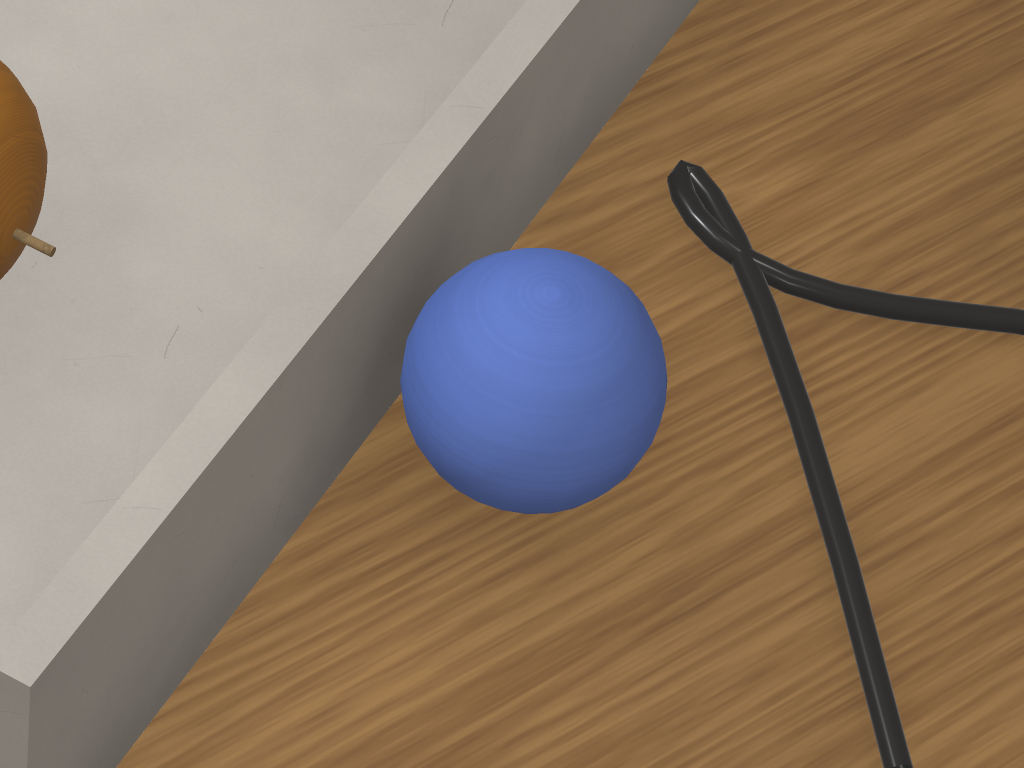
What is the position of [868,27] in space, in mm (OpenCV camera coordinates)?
(97, -97, 901)

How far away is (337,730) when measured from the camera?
28.79 inches

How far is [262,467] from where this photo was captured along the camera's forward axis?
0.72m

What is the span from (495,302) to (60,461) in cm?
11.0

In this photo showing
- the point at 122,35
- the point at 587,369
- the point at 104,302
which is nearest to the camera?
the point at 587,369

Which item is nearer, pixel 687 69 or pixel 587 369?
pixel 587 369

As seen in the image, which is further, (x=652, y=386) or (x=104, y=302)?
(x=104, y=302)

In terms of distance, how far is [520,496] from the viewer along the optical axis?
0.75m

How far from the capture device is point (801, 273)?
830 mm

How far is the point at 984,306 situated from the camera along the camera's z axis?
2.727ft

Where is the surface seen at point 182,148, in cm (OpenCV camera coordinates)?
(-8.3, -5.9, 83.4)

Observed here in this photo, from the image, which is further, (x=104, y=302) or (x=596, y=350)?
(x=104, y=302)

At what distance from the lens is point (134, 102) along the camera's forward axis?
33.14 inches

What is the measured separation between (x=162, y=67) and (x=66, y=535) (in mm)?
153

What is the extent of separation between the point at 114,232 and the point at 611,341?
143mm

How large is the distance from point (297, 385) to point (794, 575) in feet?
0.45

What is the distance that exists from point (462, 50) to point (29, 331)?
5.91 inches

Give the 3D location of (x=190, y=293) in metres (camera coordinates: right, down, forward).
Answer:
(-0.078, -0.022, 0.803)

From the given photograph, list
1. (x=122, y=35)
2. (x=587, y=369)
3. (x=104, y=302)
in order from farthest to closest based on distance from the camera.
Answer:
(x=122, y=35) > (x=104, y=302) > (x=587, y=369)

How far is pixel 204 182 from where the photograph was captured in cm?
82.7

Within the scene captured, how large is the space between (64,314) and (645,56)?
0.18 meters

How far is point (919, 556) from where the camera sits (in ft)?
2.58

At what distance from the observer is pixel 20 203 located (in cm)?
75.7
